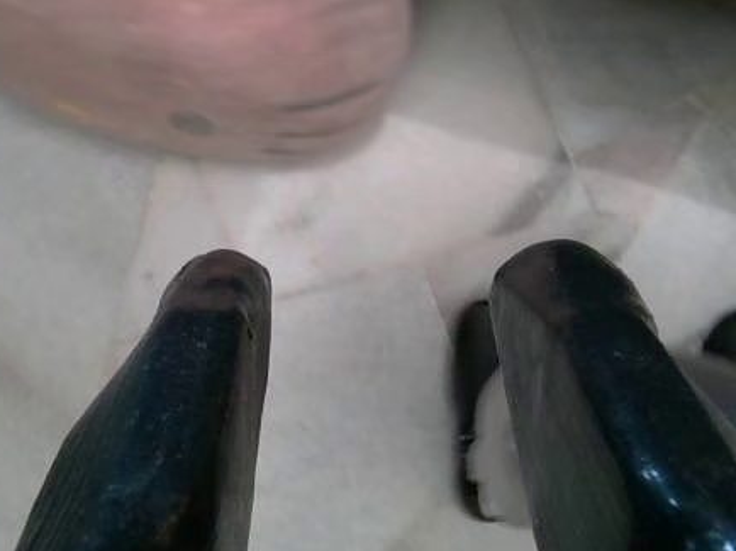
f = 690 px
1. What's the camera depth reading for the pale marble floor at (9, 343)? Answer in centimetres. Answer in JSON.
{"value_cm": 60.5}
2. Tell me by how much the spot at (182, 163) is farther from the camera than the spot at (43, 17). Answer in centimetres. Answer in JSON.
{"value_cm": 19.5}
3. Is the spot at (146, 241) less than 33 centimetres out from the lens? Answer in JSON.
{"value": false}
4. Camera-to-spot at (346, 322) range? Answer in centimetres. Answer in JSON.
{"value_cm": 60.0}
5. Say the depth of the spot at (75, 183). Answer in centimetres. Answer in JSON.
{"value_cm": 59.4}
6. What is the Euclidean distance between the spot at (43, 17) and the pale marble floor at (9, 343)? Answer in centimetres. Answer in JSON.
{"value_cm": 32.8}
7. Is the gap between the camera and the spot at (652, 211) smaller than 20 centimetres? Answer in JSON.
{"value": false}
